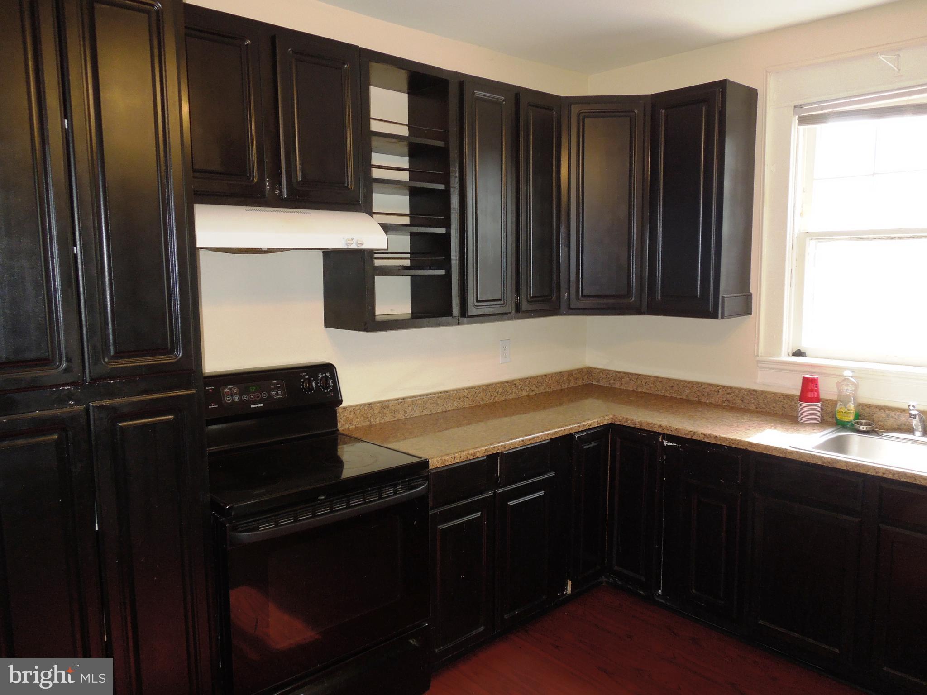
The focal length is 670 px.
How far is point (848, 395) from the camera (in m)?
2.87
